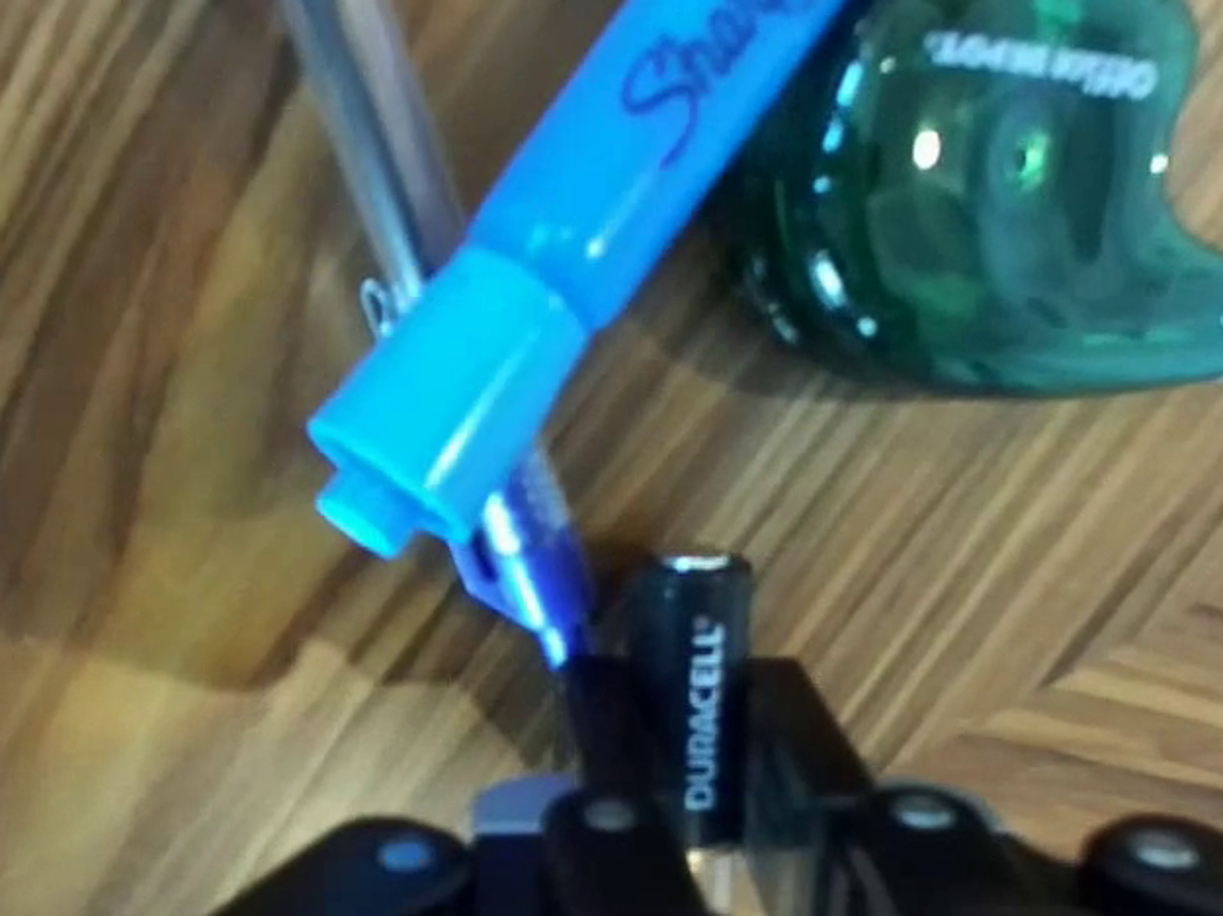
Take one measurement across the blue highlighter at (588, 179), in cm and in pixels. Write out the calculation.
Actual size ≈ 1.7 cm
Endpoints: (529, 136), (671, 240)
Size in the image = √((671 - 529)² + (240 - 136)²) = 176 px
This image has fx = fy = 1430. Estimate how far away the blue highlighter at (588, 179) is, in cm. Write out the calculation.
Depth = focal length × actual size / size in the image = 1430 × 1.7 / 176 = 13.8 cm
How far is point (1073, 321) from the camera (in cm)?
15.8
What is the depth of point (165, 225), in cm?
15.5
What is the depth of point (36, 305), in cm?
15.4
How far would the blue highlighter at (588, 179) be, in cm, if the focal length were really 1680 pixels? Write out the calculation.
Depth = focal length × actual size / size in the image = 1680 × 1.7 / 176 = 16.2 cm
